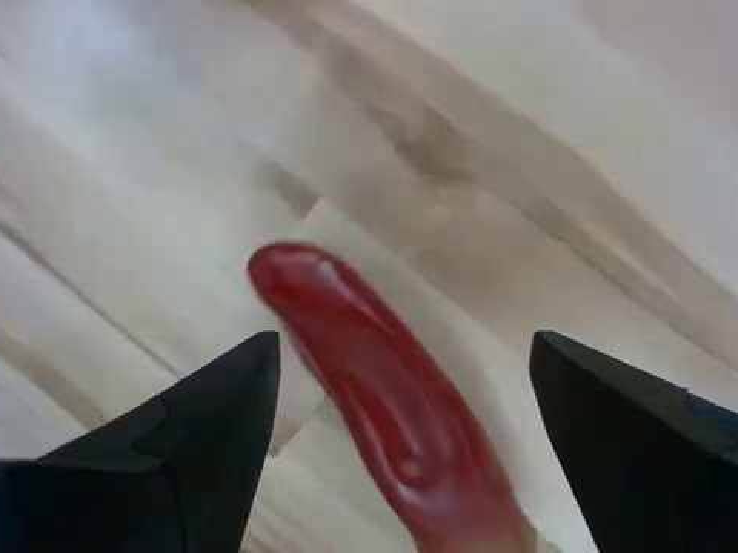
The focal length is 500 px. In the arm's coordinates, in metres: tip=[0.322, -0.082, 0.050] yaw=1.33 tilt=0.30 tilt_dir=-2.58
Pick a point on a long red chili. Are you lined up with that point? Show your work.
Long red chili: at (377, 383)
Going straight down, the gripper lands at: (439, 303)
Error right in the image ≈ -0.016 m
Error up in the image ≈ -0.020 m
Image right, in the arm's axes = (cos(yaw), sin(yaw)) = (cos(1.33), sin(1.33)) = (0.238, 0.971)
Image up, in the arm's axes = (-sin(yaw), cos(yaw)) = (-0.971, 0.238)
Move = error right * image right + error up * image up = -0.016 * (0.238, 0.971) + (-0.020) * (-0.971, 0.238) = (0.016, -0.020) m
New position = tip + move = (0.322, -0.082) + (0.016, -0.020) = (0.338, -0.102) m
Length of the move = sqrt(0.016^2 + (-0.020)^2) = 0.026 m
Lined up (within 0.02 m)? 0.026 >= 0.02, so no
